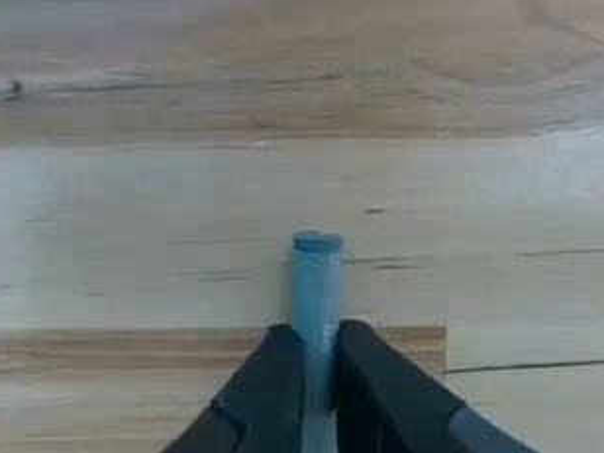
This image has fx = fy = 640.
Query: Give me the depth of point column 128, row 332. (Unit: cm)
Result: ~10.8 cm
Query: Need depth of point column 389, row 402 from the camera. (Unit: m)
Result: ~0.076 m
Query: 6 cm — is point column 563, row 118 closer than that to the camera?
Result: No
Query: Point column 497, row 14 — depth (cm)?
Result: ~9.6 cm
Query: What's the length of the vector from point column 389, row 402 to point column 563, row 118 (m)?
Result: ~0.053 m
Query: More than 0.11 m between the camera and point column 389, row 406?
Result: No
